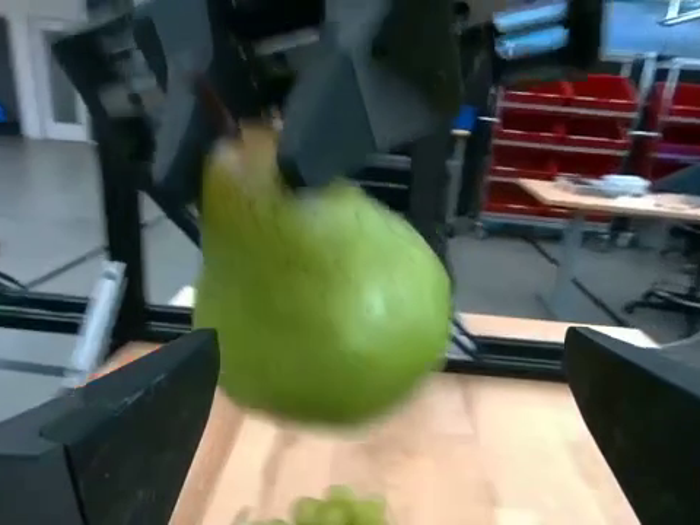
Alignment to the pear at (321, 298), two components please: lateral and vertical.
1.6 centimetres to the left, then 1.0 centimetres up
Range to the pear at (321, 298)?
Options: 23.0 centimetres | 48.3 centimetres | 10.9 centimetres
10.9 centimetres
